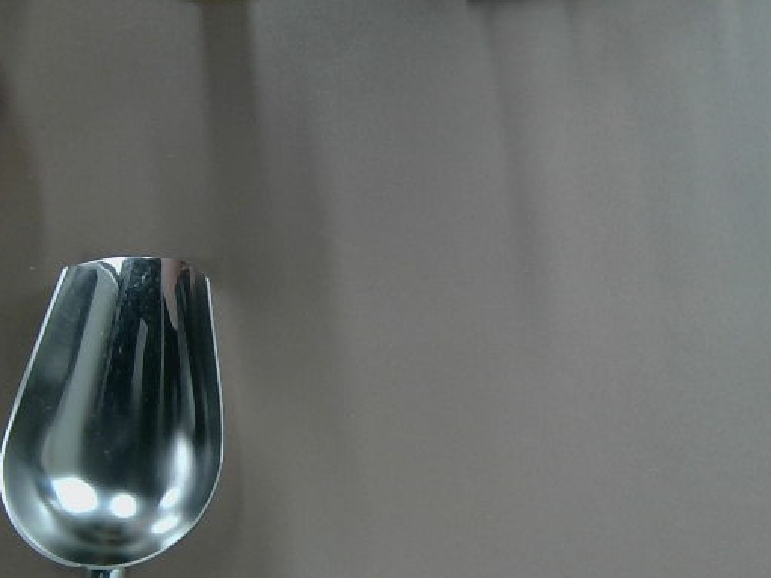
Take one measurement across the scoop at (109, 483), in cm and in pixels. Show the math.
Real span ~ 9.4 cm
Edges: (2, 448), (201, 514)
Span in the image = sqrt((201 - 2)**2 + (514 - 448)**2) = 210 px
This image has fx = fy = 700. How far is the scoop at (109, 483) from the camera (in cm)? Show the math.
Distance from the camera = focal length * real span / span in the image = 700 * 9.4 / 210 = 31.3 cm
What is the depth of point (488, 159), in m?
0.36
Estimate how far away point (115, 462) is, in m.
0.31
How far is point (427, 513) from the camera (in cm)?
35.2
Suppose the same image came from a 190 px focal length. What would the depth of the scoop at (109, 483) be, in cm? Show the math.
Distance from the camera = focal length * real span / span in the image = 190 * 9.4 / 210 = 8.5 cm
